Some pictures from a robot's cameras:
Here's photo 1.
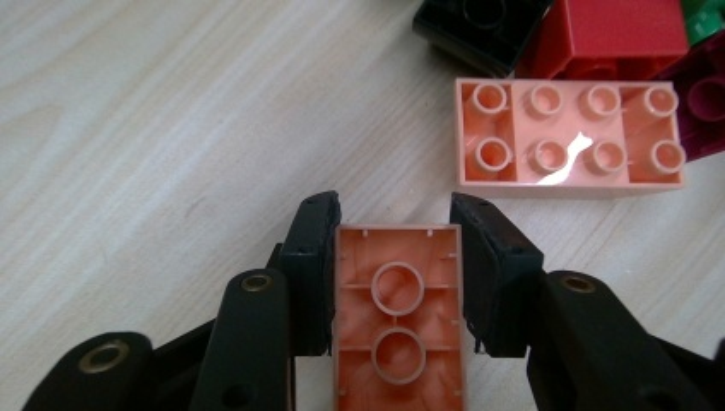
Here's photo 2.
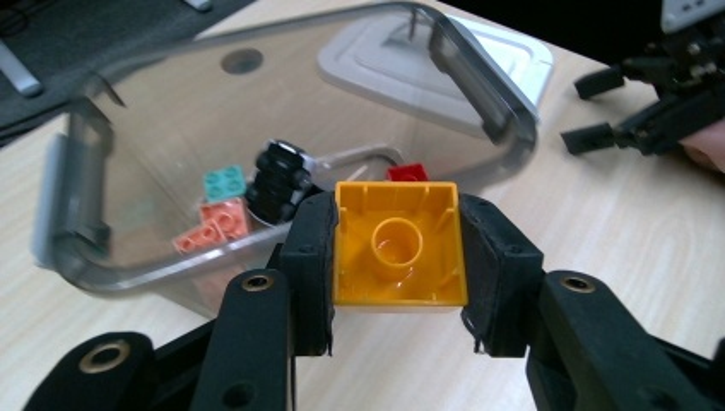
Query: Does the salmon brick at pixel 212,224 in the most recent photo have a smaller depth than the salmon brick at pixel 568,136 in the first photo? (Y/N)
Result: N.
